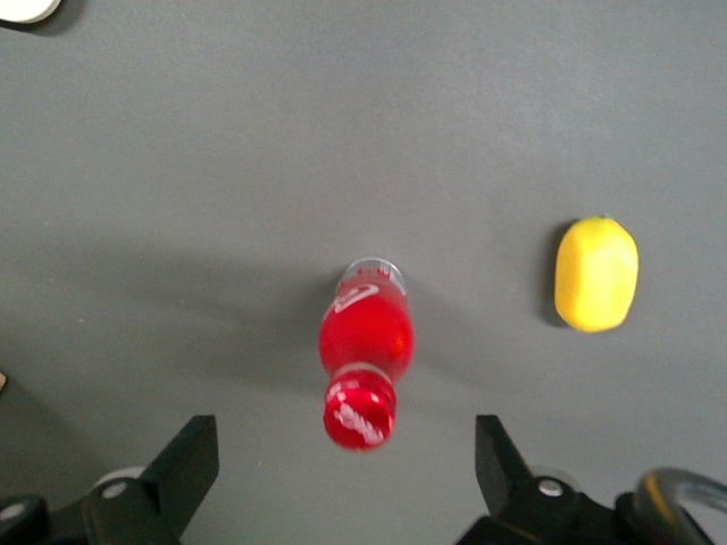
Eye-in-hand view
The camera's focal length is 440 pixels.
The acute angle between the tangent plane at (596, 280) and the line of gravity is 75°.
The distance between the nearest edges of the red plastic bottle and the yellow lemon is 0.111 metres.
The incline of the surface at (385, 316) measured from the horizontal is 73°.
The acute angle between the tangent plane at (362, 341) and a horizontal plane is 65°.
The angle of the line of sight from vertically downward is 13°.
